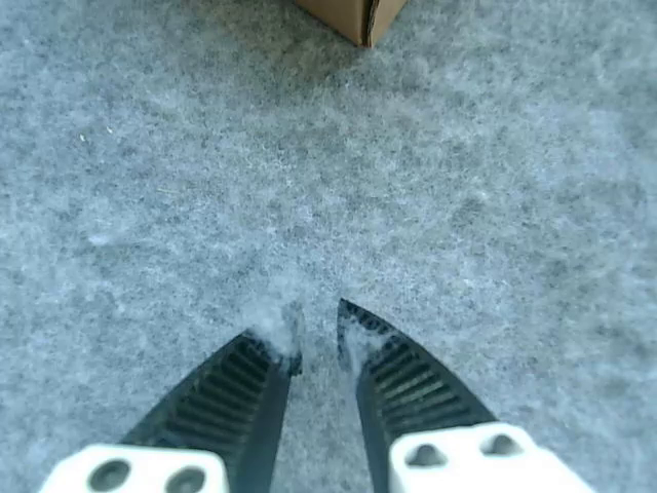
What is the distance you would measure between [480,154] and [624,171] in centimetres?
3.8

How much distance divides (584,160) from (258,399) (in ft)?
0.343

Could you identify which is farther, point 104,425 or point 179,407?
point 104,425

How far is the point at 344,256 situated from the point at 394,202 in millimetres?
21

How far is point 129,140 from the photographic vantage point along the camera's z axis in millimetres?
137

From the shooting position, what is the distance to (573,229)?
125 millimetres

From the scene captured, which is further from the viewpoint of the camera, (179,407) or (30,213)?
(30,213)

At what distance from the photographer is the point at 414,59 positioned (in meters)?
0.131

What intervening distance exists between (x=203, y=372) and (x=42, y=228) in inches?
3.01

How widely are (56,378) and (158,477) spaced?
8.4 centimetres

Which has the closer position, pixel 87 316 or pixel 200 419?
pixel 200 419

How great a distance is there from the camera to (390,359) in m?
0.103

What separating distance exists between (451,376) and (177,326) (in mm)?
78

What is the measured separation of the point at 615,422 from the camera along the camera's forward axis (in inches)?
4.80

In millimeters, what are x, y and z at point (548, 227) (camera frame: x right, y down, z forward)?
(60, -5, 126)

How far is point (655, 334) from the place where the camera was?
12.2 centimetres

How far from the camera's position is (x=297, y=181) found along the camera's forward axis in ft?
0.433

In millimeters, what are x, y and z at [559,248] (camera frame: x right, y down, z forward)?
(63, 1, 125)

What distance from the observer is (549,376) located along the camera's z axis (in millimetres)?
124

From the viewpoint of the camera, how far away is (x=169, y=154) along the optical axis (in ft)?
0.444

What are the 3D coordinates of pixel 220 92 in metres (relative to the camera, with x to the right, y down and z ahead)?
(-0.031, -0.044, 0.135)
